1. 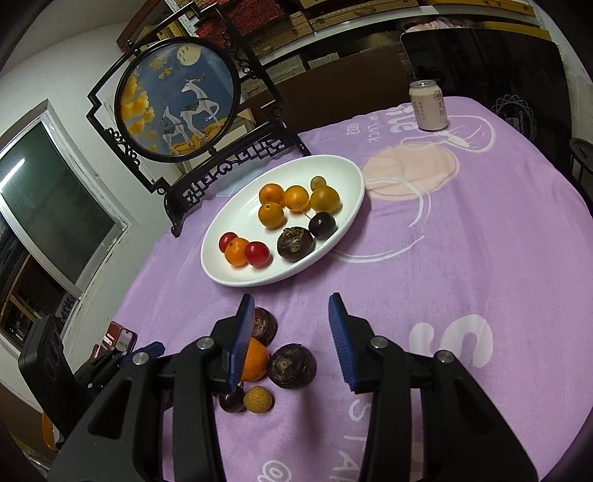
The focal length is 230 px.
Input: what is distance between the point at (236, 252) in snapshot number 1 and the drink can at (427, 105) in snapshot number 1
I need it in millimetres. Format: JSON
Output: {"value_mm": 396}
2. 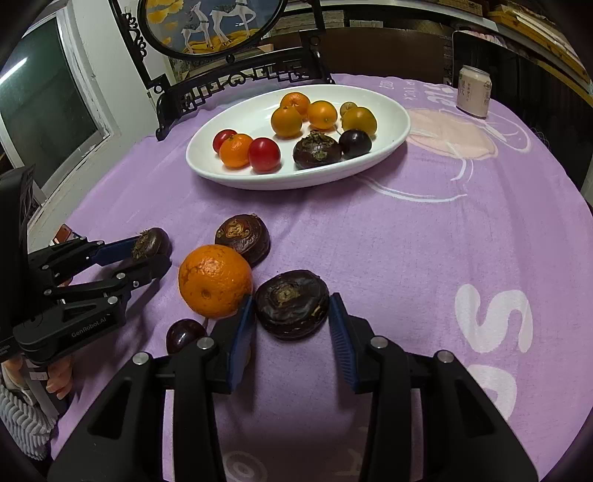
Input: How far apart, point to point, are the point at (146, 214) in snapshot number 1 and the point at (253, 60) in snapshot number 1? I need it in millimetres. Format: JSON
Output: {"value_mm": 1233}
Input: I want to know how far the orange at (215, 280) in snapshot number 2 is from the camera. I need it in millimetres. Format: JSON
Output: {"value_mm": 113}
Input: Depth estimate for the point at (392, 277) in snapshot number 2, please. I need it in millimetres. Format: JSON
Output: {"value_mm": 131}
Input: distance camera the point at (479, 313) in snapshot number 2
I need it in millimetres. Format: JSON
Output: {"value_mm": 101}
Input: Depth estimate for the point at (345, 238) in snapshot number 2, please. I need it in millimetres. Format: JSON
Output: {"value_mm": 156}
